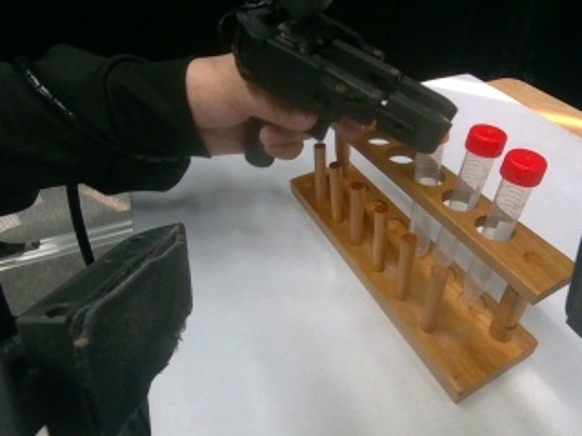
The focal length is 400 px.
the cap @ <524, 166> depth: 19.7 cm.
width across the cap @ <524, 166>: 1.9 cm.
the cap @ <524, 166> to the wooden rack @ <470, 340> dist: 12.0 cm.
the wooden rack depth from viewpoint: 25.3 cm.
